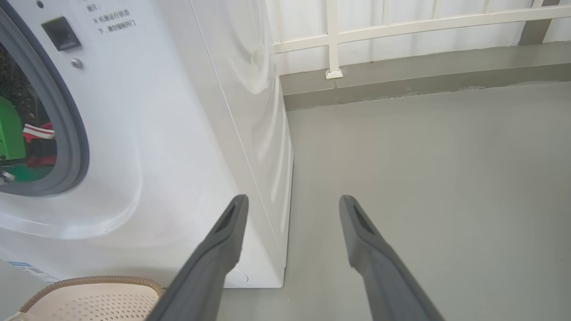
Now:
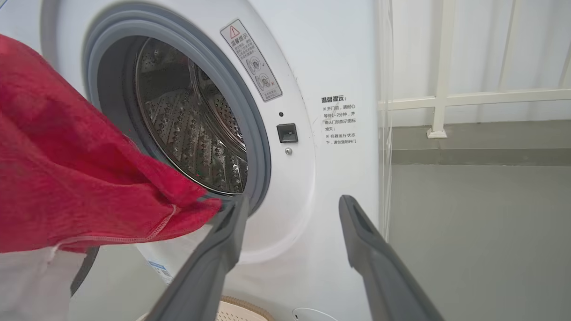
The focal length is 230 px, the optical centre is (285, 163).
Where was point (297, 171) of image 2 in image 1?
[102, 93]
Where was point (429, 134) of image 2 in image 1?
[327, 75]
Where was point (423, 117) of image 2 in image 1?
[322, 60]
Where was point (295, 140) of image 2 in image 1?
[75, 43]
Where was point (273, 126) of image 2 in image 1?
[38, 26]
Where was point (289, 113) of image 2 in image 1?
[49, 1]
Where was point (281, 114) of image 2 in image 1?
[39, 4]
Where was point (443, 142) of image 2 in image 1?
[340, 81]
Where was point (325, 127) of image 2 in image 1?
[87, 6]
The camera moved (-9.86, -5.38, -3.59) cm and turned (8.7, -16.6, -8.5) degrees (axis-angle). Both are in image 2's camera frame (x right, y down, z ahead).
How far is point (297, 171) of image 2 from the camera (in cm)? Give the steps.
In image 1: (102, 93)
Lens distortion: too large to triangulate
Depth ≈ 26.6 cm
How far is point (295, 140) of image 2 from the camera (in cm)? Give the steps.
In image 1: (75, 43)
Lens distortion: too large to triangulate
Depth ≈ 24.3 cm
